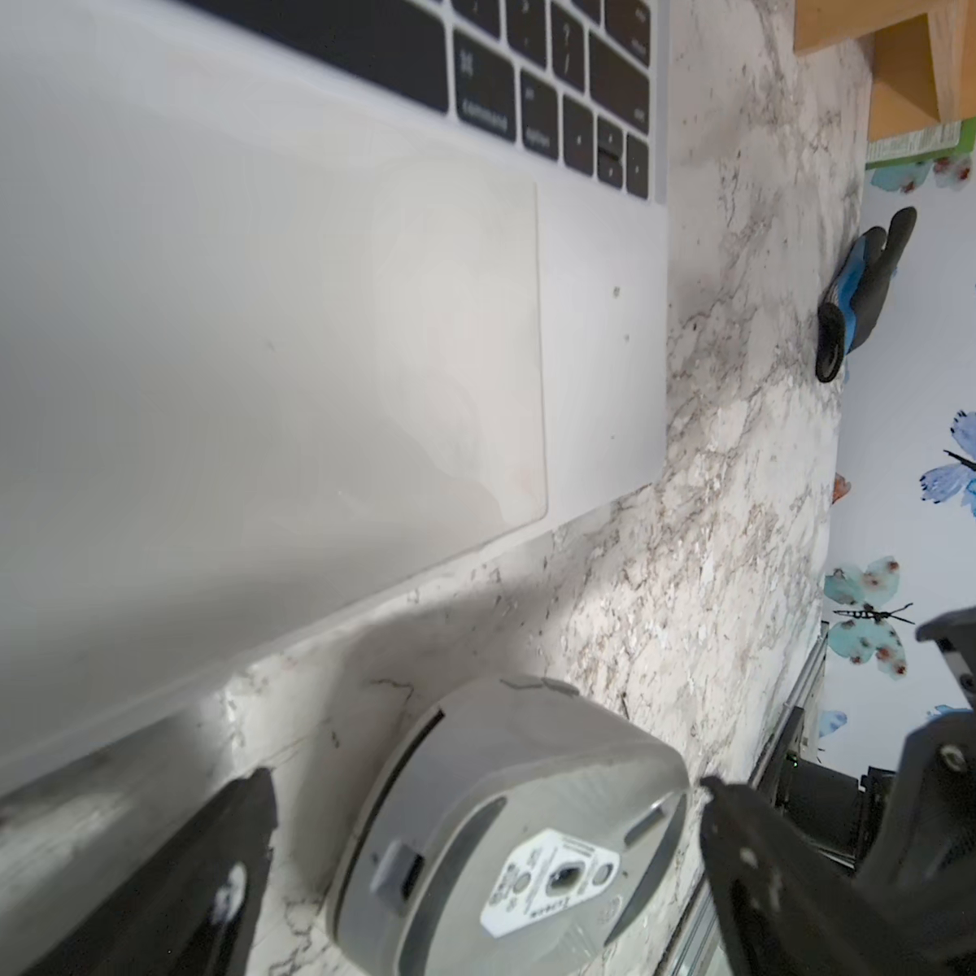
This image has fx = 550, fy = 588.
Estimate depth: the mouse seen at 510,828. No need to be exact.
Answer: Around 11 cm.
